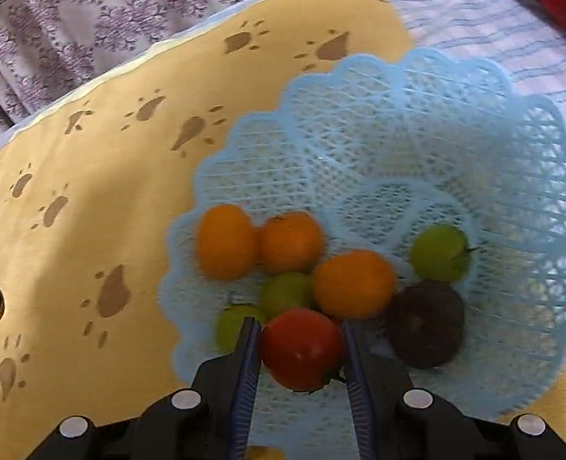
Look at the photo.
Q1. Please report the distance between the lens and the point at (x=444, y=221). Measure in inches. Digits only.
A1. 7.5

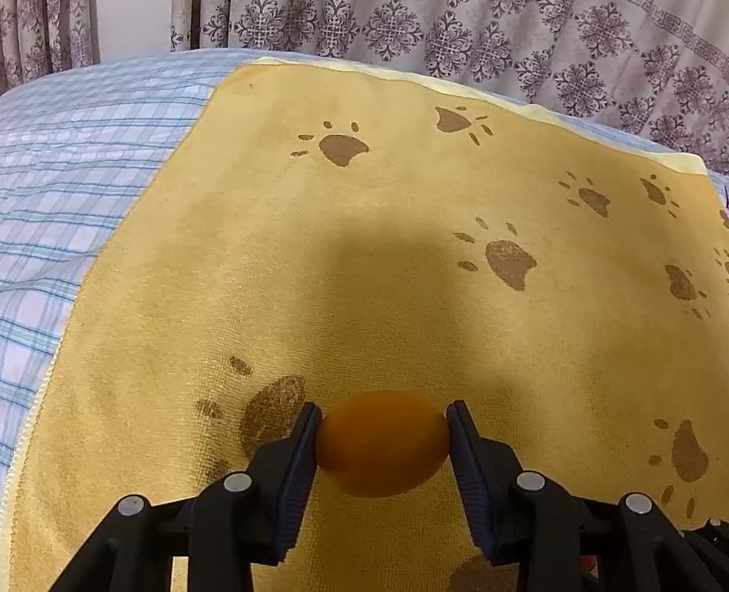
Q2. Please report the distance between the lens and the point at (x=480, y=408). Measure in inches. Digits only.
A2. 6.6

